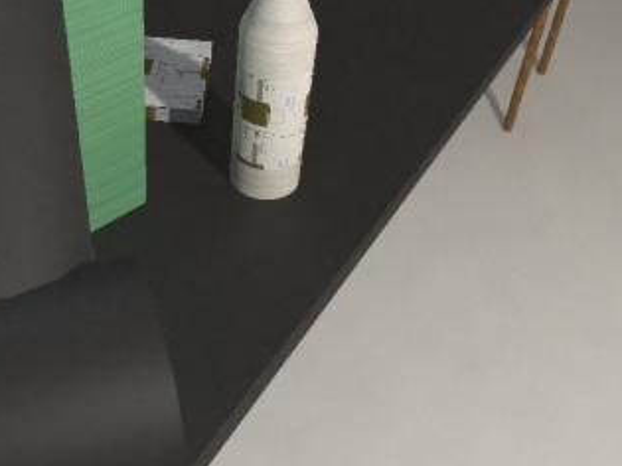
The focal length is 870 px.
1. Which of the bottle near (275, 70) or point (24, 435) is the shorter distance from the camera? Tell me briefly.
It looks like point (24, 435) is nearer.
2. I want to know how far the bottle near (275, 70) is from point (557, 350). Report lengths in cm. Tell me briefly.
They're about 135.5 centimeters apart.
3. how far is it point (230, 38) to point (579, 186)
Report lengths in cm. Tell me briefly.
They're about 152.0 centimeters apart.
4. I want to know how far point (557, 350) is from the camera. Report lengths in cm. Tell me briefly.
Roughly 197.5 centimeters from the viewpoint.
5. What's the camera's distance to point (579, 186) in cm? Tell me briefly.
Around 243.0 centimeters.
